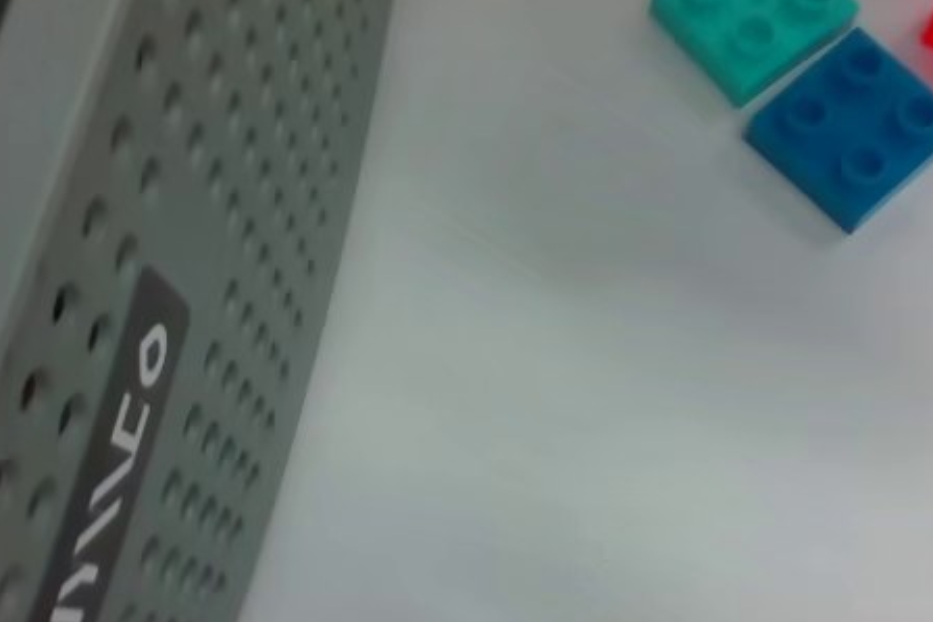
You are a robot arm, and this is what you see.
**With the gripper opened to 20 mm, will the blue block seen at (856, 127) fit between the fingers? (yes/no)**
no

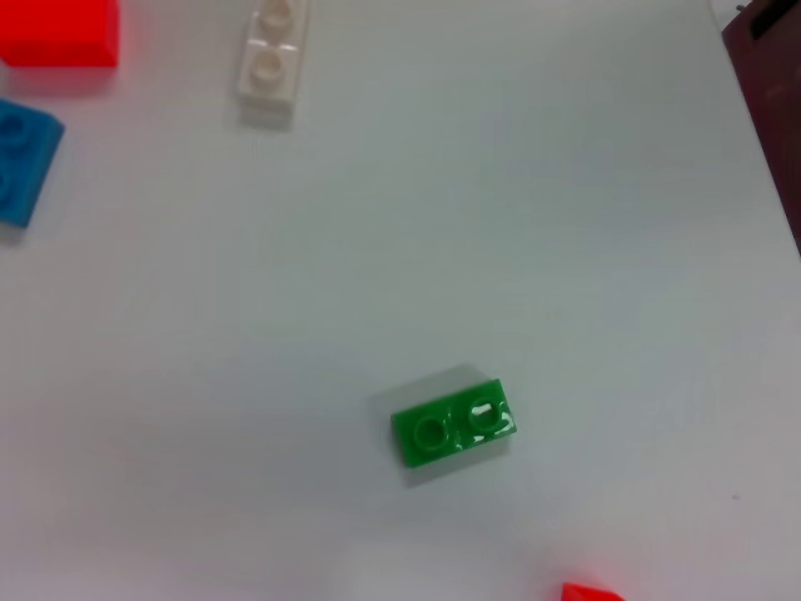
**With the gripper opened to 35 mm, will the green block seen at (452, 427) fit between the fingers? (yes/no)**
yes

